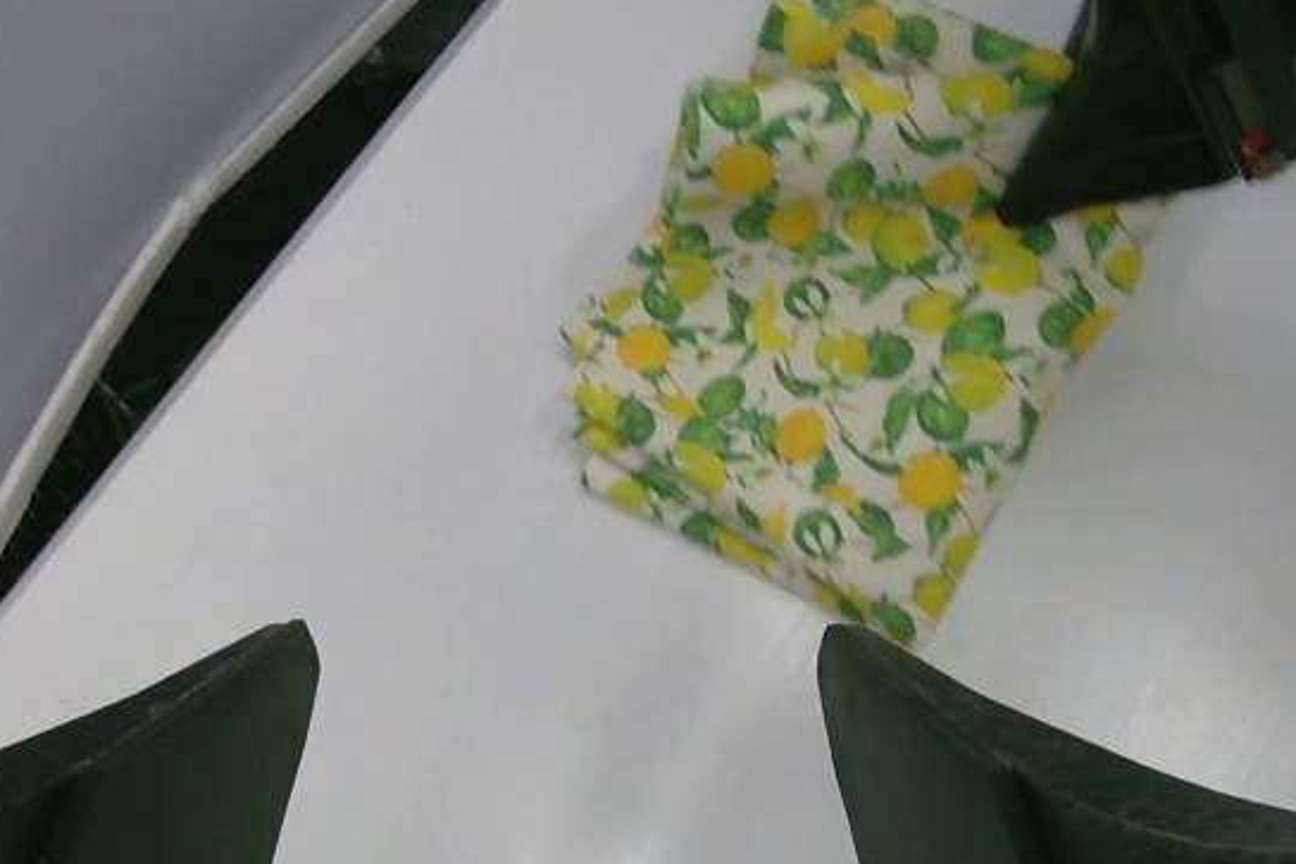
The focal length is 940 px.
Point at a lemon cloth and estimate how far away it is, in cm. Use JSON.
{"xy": [827, 353], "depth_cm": 38.7}
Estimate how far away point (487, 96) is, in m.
0.487
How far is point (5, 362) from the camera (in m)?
0.427
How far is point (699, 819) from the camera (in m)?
0.371
